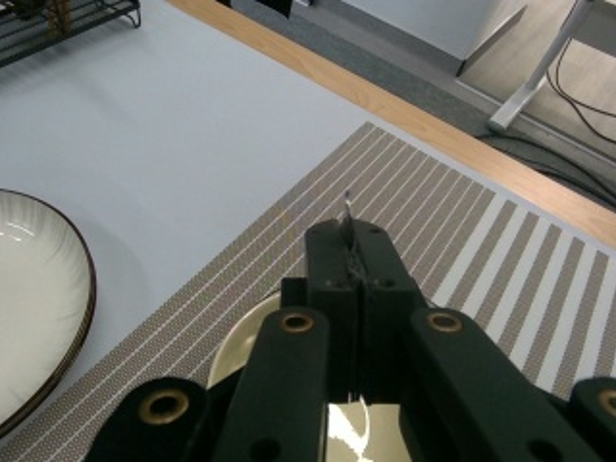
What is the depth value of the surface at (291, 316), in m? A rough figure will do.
About 0.07 metres
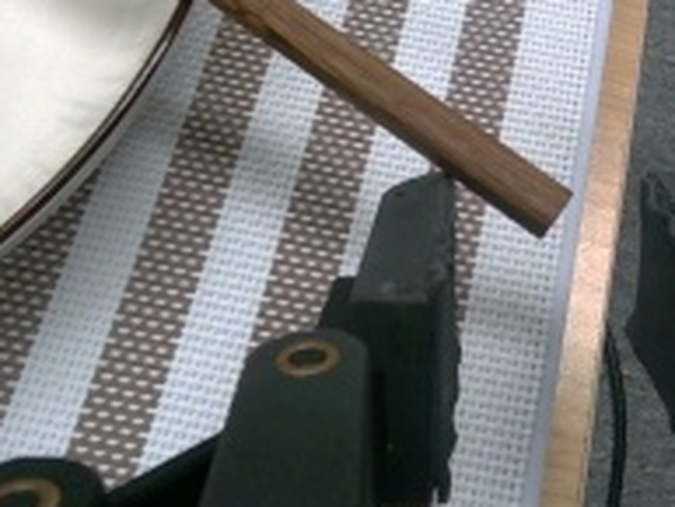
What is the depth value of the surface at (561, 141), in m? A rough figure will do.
About 0.14 metres
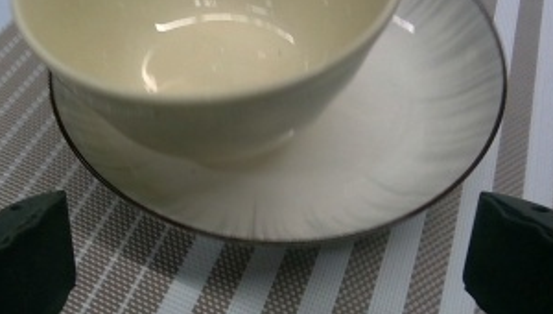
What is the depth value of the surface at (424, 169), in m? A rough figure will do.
About 0.15 metres
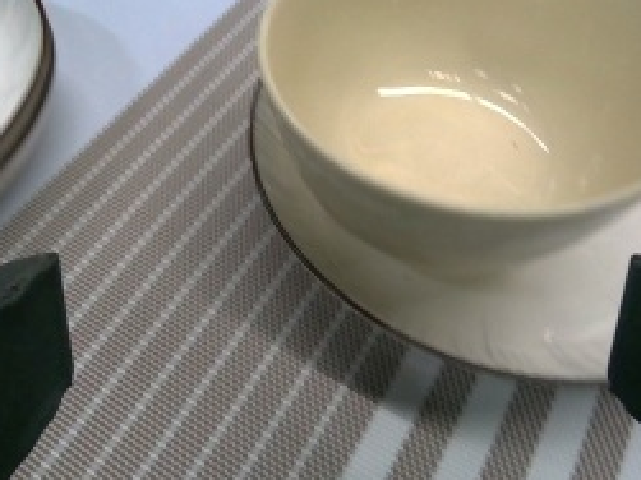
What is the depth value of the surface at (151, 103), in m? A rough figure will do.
About 0.24 metres
